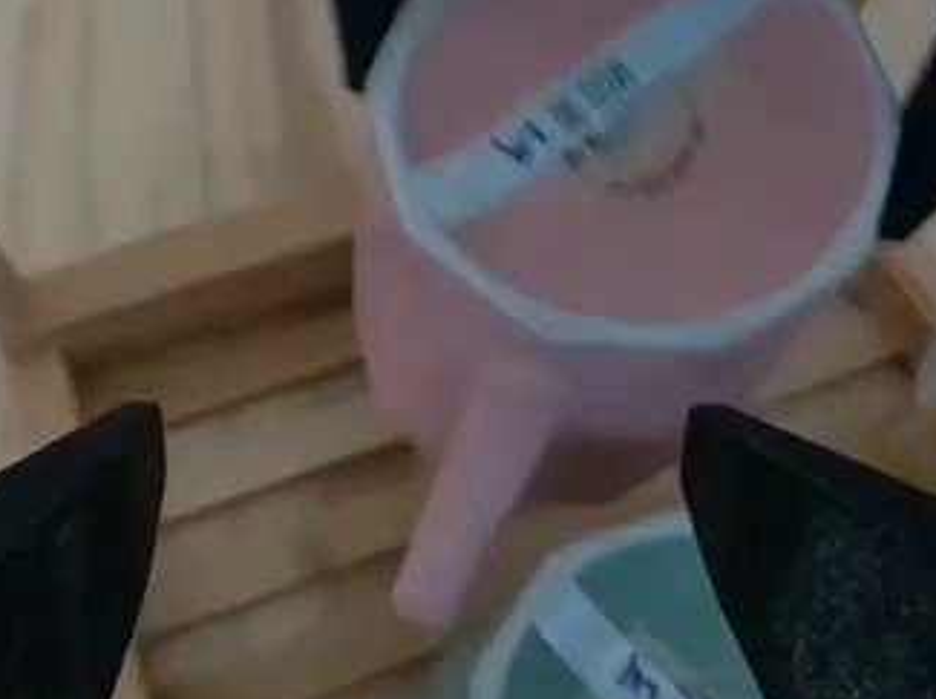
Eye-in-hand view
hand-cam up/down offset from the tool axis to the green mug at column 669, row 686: down 4 cm
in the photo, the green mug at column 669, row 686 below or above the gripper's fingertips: below
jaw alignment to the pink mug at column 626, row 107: right 3 cm and up 3 cm
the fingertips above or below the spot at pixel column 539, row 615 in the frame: above
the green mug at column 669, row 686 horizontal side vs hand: right
